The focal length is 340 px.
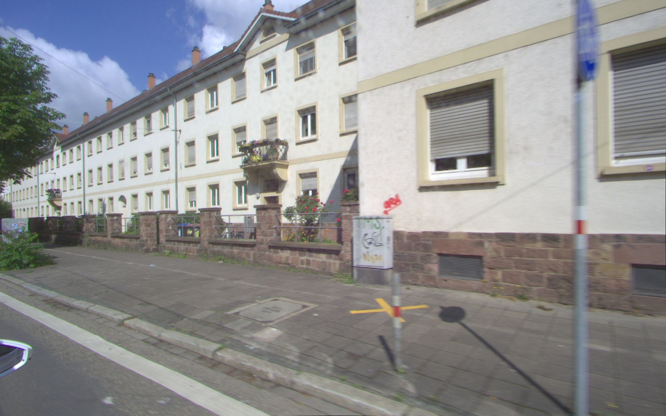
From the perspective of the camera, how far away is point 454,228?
6.04 m

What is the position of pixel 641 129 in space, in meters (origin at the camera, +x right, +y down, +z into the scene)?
(4.17, -1.10, 4.61)

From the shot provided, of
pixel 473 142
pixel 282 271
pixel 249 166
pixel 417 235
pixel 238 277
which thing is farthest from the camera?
pixel 249 166

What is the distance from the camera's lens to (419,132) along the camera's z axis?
6.39 m

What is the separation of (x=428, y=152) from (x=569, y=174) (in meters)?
2.26

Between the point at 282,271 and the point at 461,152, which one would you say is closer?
the point at 461,152

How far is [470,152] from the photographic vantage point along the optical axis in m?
5.98

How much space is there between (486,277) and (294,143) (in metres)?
12.9

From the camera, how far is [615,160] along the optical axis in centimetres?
480

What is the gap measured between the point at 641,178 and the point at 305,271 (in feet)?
20.5

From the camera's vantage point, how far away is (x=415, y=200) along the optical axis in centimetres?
649

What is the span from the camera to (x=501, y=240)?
5515mm

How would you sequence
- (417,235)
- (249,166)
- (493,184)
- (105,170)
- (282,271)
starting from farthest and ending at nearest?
(105,170), (249,166), (282,271), (417,235), (493,184)

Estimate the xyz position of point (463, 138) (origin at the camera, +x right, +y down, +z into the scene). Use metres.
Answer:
(2.32, -1.29, 6.06)

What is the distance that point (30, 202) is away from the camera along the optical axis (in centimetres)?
5352

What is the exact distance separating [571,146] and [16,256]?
1448 cm

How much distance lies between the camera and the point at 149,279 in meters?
8.10

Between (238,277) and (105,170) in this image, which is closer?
(238,277)

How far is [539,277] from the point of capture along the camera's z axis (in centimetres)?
517

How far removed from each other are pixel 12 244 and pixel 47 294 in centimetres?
534

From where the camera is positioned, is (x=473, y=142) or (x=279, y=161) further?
(x=279, y=161)

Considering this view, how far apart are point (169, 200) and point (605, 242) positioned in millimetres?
26180

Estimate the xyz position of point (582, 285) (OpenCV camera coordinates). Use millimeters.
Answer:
(3521, 972, 4818)
